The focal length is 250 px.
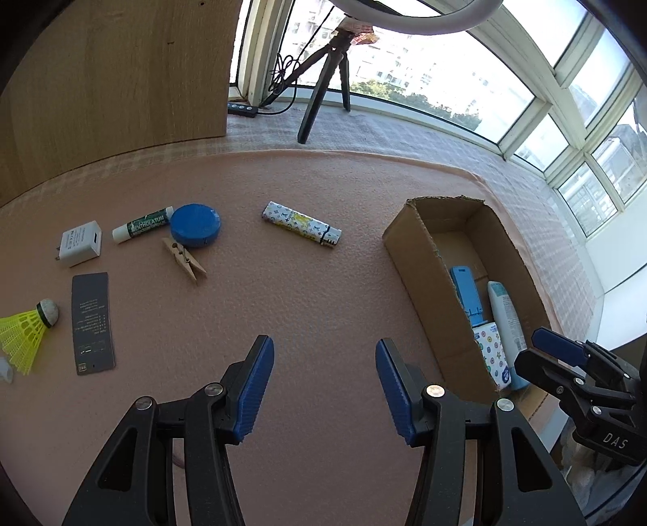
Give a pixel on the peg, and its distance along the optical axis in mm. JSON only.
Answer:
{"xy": [184, 260], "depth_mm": 194}

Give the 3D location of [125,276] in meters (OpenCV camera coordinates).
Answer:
(-0.187, -0.001, 0.179)

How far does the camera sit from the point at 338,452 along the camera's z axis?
16.7cm

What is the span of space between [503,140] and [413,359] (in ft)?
3.17

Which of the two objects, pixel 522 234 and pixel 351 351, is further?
pixel 522 234

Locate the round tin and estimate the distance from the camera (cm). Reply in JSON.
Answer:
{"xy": [195, 225], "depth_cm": 20.6}

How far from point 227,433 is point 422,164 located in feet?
1.56

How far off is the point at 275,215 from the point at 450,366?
229mm

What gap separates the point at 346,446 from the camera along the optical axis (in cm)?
17.1

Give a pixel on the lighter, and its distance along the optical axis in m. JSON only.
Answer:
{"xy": [301, 223], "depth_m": 0.247}

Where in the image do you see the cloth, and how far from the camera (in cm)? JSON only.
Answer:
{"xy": [316, 283], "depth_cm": 23.3}

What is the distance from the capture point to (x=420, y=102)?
1.670 ft

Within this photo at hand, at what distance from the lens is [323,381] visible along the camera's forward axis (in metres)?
0.19

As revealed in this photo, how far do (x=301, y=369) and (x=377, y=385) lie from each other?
6.9cm

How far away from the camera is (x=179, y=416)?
64mm

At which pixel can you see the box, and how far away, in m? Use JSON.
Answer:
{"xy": [421, 259], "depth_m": 0.225}

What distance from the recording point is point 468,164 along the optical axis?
1.673ft

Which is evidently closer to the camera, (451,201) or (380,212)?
(451,201)

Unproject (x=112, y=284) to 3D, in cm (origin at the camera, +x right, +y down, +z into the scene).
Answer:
(-19.9, 0.7, 17.1)

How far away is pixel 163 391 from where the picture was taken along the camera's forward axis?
151 mm

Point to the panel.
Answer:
(113, 81)

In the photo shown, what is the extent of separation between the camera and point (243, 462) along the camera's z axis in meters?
0.14

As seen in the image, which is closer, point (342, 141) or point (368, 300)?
point (368, 300)
